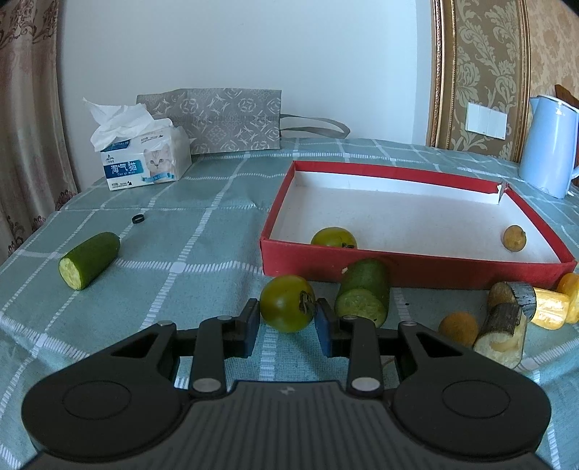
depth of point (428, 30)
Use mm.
roughly 503 mm
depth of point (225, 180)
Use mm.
roughly 378 mm
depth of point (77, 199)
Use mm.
roughly 352 mm
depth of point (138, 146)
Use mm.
roughly 346 mm
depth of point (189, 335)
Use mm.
roughly 95 mm
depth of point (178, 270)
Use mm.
roughly 214 mm
